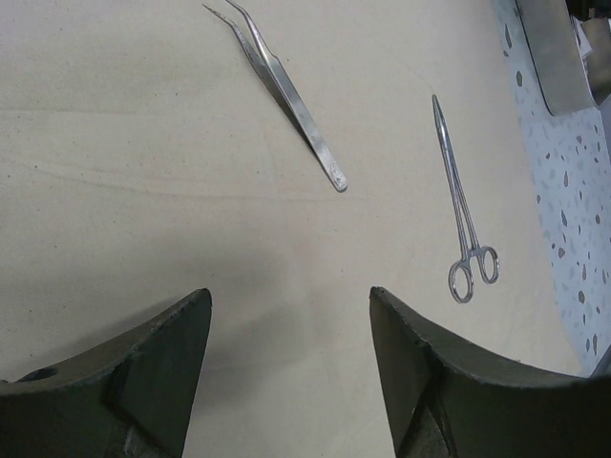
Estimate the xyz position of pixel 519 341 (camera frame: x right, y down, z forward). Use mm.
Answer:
(189, 99, 335)

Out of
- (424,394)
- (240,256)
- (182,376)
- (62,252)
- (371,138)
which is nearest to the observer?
(424,394)

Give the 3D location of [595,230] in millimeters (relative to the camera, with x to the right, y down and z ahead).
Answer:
(385, -2, 500)

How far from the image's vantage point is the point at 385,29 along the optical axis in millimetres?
259

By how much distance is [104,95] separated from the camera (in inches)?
5.76

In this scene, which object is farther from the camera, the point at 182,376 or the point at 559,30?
the point at 559,30

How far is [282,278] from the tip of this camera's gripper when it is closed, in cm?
4.1

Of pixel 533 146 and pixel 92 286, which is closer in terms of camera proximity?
pixel 92 286

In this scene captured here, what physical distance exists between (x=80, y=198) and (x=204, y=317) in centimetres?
6.4

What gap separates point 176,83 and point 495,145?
0.292 metres

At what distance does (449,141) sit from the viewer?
29.2cm

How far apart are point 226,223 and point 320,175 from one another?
64 mm

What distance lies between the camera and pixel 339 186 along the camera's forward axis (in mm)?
218

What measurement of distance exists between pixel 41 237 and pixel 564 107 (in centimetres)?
52.4

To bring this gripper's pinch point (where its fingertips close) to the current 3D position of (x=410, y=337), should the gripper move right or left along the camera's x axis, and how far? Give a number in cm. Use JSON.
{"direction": "right", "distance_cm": 3.3}

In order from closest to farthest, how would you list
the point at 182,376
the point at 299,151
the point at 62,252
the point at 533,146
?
the point at 182,376 < the point at 62,252 < the point at 299,151 < the point at 533,146

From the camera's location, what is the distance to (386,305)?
0.120 meters

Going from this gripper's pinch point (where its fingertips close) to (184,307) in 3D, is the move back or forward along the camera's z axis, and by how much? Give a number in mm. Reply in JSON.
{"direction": "back", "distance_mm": 31}

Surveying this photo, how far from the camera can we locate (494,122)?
0.346 m

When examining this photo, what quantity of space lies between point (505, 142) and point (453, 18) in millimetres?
123

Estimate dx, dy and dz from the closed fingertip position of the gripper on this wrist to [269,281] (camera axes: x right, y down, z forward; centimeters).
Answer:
(-1.3, 0.0, 3.6)

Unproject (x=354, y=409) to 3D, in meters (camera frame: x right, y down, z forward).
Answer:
(0.024, 0.100, 0.209)

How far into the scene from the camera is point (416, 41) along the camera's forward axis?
11.08 inches

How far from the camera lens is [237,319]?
0.172 m

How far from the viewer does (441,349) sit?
85 mm

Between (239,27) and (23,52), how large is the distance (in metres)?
0.095

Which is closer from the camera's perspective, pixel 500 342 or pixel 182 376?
pixel 182 376
